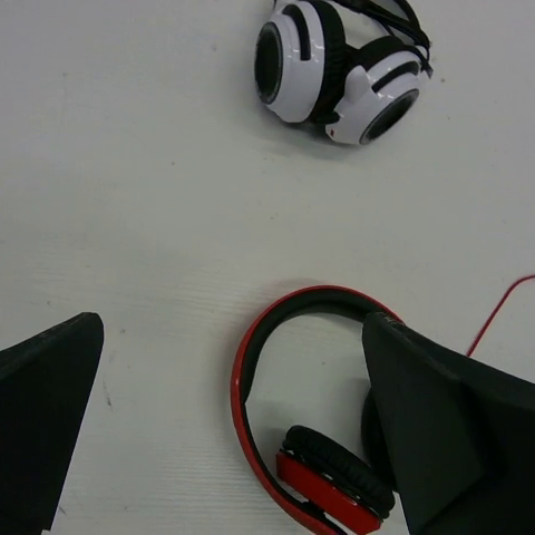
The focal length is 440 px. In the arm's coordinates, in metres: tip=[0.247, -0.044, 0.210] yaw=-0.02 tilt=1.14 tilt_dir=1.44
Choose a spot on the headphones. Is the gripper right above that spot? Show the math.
Headphones: pixel (326, 83)
Where the gripper would land: (177, 356)
Gap right in the image ≈ 0.104 m
Gap up in the image ≈ 0.212 m
Image right, in the arm's axes = (cos(yaw), sin(yaw)) = (cos(-0.02), sin(-0.02)) = (1.000, -0.020)
Image up, in the arm's axes = (-sin(yaw), cos(yaw)) = (0.020, 1.000)
Move = gap right · image right + gap up · image up = 0.104 · (1.000, -0.020) + 0.212 · (0.020, 1.000) = (0.108, 0.210) m
Target = tip + move = (0.247, -0.044) + (0.108, 0.210) = (0.355, 0.166) m
Distance to move = √(0.108² + 0.210²) = 0.236 m
Lined up (within 0.02 m)? 0.236 ≥ 0.02, so no
